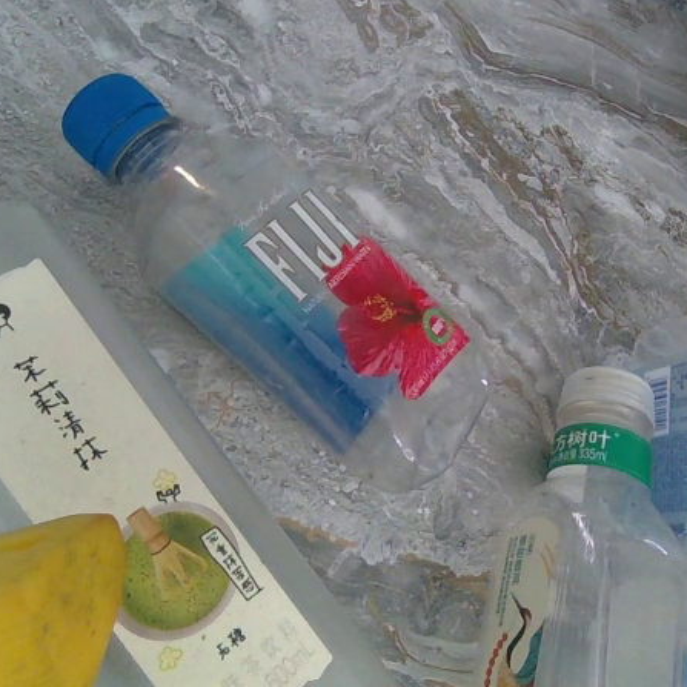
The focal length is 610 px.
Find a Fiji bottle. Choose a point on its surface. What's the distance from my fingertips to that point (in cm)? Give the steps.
Where the fingertips would meet: pixel (423, 545), depth ≈ 9.3 cm
Fiji bottle: pixel (248, 245), depth ≈ 17.7 cm
Forward = object depth - fingertip depth = 17.7 - 9.3 = 8.4 cm
Right of the fingertips ≈ -5.0 cm
Down from the fingertips ≈ -5.7 cm
Distance = sqrt(forward^2 + right^2 + down^2) = sqrt(8.4^2 + (-5.0)^2 + (-5.7)^2) = 11.3 cm
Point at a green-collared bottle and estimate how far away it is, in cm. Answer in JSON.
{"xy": [586, 610], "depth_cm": 19.3}
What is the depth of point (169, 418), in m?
0.150
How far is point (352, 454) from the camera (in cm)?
19.7
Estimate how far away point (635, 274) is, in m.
0.335
